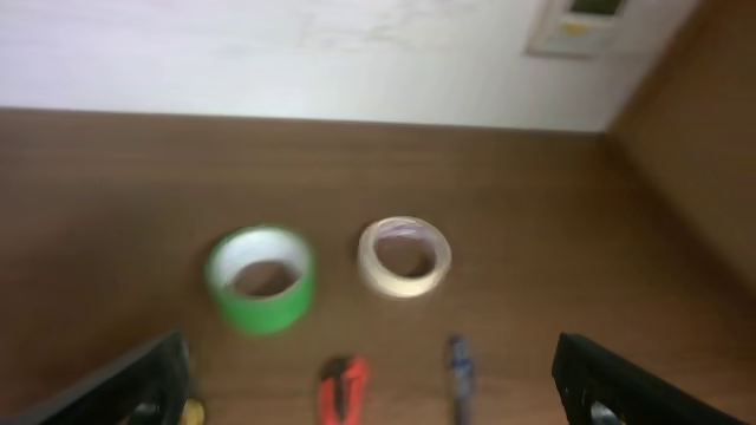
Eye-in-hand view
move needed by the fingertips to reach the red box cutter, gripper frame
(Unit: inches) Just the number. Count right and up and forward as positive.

[-1.0, -7.6, +6.7]

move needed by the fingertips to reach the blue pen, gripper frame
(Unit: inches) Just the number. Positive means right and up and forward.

[+3.1, -8.1, +7.7]

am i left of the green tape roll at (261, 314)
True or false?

False

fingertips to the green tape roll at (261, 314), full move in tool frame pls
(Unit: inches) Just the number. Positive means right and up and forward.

[-3.9, -5.8, +7.5]

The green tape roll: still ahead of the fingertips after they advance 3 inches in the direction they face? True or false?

True

